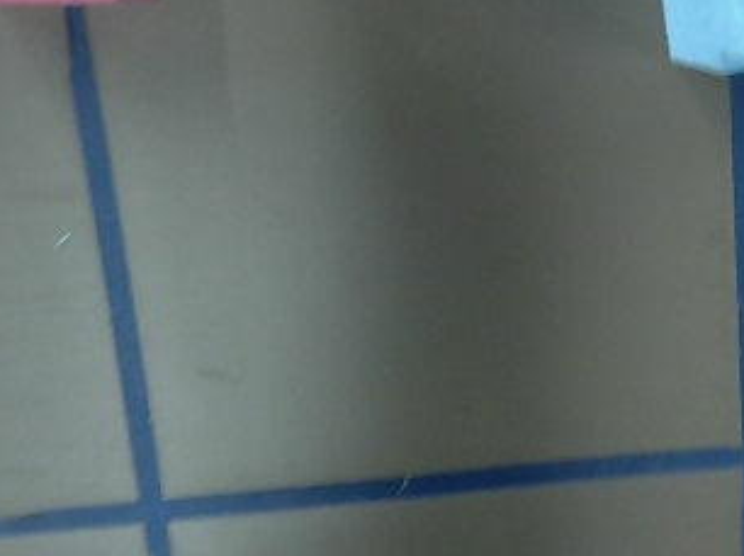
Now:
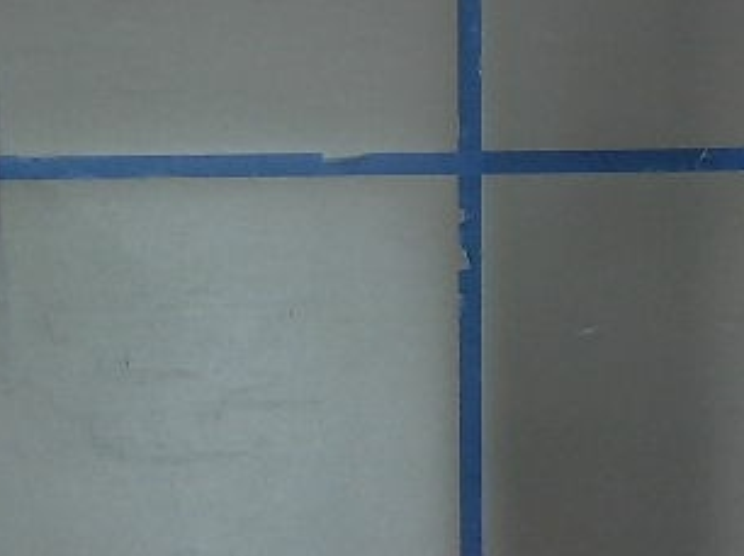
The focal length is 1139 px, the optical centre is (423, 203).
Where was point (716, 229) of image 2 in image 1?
[427, 551]
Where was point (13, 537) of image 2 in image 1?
out of view
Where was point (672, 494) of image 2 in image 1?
out of view
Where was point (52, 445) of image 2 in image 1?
out of view
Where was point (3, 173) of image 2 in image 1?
out of view
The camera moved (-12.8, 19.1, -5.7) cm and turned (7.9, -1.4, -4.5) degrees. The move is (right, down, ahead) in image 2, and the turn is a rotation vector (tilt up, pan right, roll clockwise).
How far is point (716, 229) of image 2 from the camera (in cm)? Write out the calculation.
In image 1: (427, 551)
Lens distortion: small
With the camera's turn undone = (427, 551) rotated by (-7.9, 1.4, 4.5) degrees = (421, 732)
Parallax in y = 732 − 229 = 503 px
Pixels from centre = 732 − 203 = 529 px
Depth = (focal length × move down − pixels from centre × move ahead) / parallax = (1139 × 19.1 − 529 × (-5.7)) / 503 = (21754.9 − (-3015.3)) / 503 = 24770.2 / 503 = 49.2 cm
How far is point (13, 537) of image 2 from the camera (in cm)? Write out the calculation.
In image 1: out of view, so can't triangulate
Estimated depth ≈ 51.2 cm
